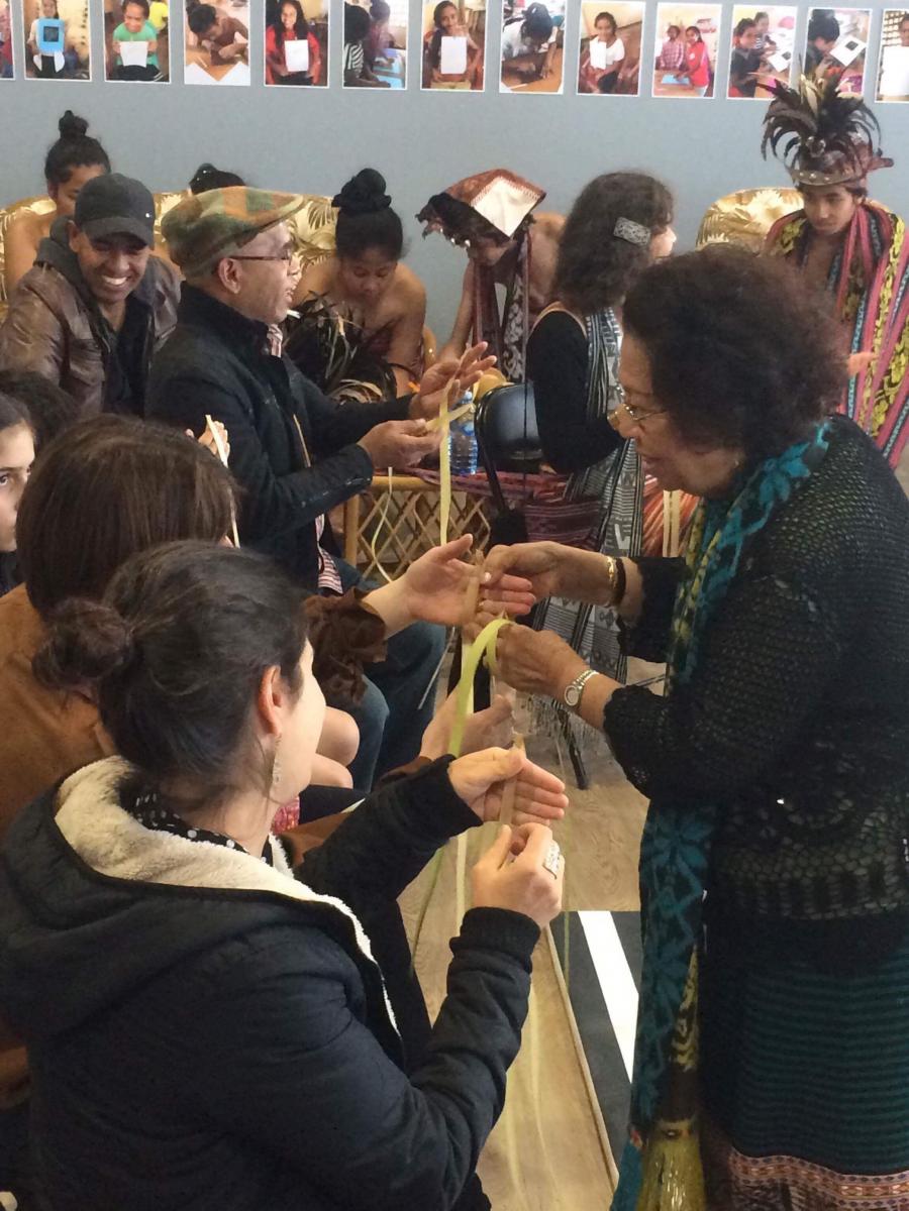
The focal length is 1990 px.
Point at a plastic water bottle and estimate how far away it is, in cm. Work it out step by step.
Position in the image: (463, 440)
Edges: (462, 473), (466, 392)
Size in the image = √((466 − 462)² + (473 − 392)²) = 81 px
True size ≈ 19.6 cm
Distance from the camera = focal length × true size ÷ size in the image = 1990 × 19.6 ÷ 81 = 481.5 cm
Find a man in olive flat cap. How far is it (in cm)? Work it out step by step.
Position in the image: (293, 429)
Edges: (196, 196), (414, 753)
Size in the image = √((414 − 196)² + (753 − 196)²) = 598 px
True size ≈ 113.6 cm
Distance from the camera = focal length × true size ÷ size in the image = 1990 × 113.6 ÷ 598 = 378.0 cm
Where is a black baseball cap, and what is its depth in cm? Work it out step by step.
Position in the image: (115, 208)
Edges: (77, 198), (154, 218)
Size in the image = √((154 − 77)² + (218 − 198)²) = 80 px
True size ≈ 17.7 cm
Distance from the camera = focal length × true size ÷ size in the image = 1990 × 17.7 ÷ 80 = 440.3 cm
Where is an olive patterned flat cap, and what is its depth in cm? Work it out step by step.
Position in the image: (222, 224)
Edges: (168, 246), (298, 194)
Size in the image = √((298 − 168)² + (246 − 194)²) = 140 px
True size ≈ 26.5 cm
Distance from the camera = focal length × true size ÷ size in the image = 1990 × 26.5 ÷ 140 = 376.7 cm
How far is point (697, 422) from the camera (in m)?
2.734
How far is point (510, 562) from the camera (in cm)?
312.2
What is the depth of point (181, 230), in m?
3.763
